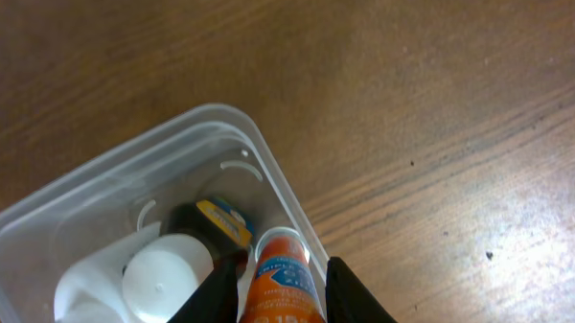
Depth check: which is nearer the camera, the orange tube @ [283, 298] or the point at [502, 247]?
the orange tube @ [283, 298]

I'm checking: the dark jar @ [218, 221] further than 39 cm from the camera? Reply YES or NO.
NO

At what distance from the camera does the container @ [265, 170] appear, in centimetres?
22.6 cm

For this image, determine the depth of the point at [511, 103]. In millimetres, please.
228 mm

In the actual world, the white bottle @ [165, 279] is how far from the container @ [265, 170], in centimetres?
12.5 cm

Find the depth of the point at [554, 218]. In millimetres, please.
229 mm

